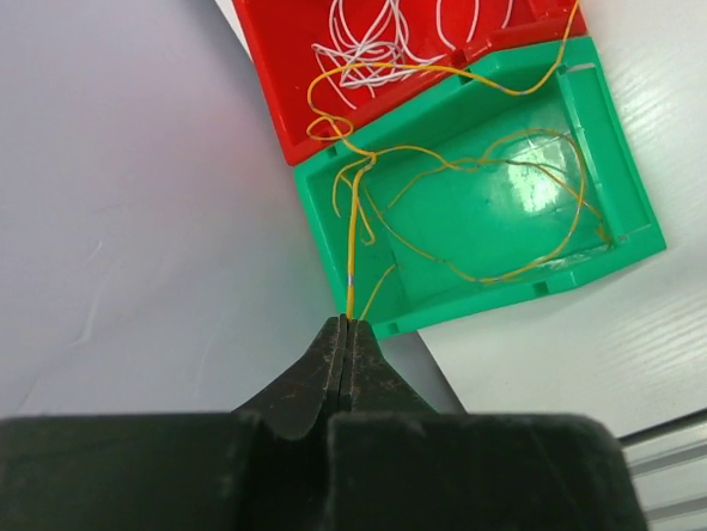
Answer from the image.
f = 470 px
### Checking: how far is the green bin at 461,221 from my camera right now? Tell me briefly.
Depth: 317 millimetres.

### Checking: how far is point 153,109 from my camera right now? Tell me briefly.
Depth: 314 millimetres.

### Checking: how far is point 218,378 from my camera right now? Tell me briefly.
Depth: 241 millimetres.

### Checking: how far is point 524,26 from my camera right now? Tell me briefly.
Depth: 230 millimetres.

